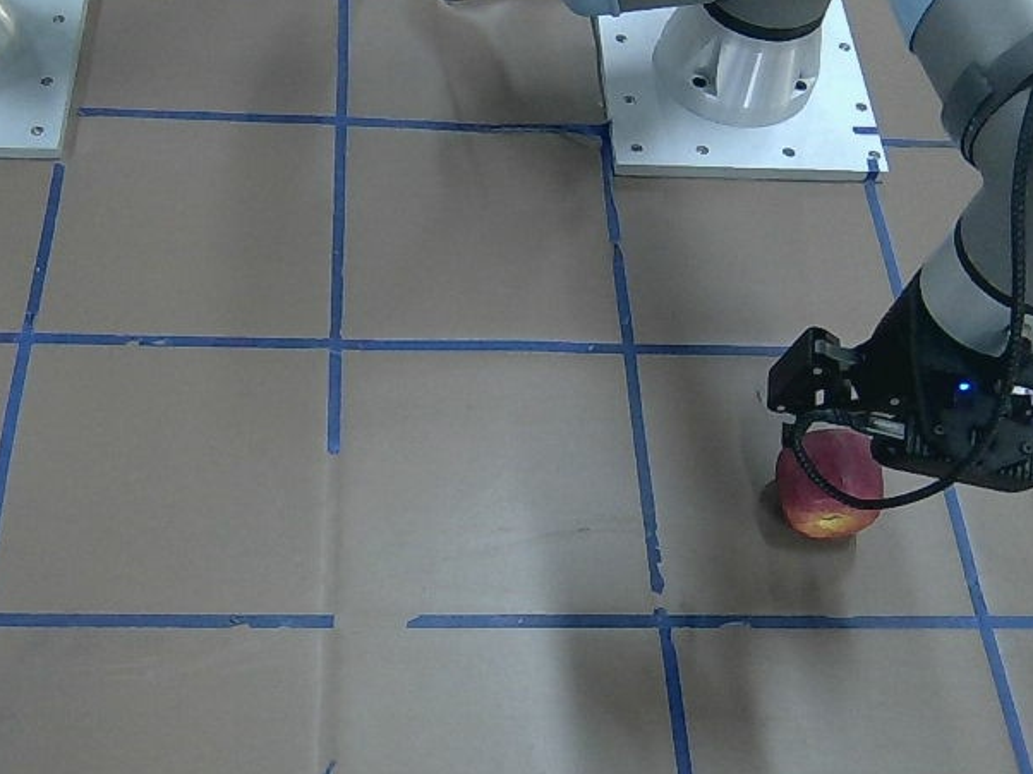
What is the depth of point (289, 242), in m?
1.018
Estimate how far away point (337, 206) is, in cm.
103.7
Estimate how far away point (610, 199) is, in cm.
106.1
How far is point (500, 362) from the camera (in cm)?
97.5
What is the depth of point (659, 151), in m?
1.077
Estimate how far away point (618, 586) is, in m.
0.874
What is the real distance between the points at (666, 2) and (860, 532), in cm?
45.1
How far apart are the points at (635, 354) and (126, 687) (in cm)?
47.6
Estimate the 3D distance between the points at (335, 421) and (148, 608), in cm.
20.3
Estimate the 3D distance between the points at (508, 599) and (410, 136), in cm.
45.9
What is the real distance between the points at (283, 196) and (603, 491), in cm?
38.1
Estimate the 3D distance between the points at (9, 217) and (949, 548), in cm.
81.1
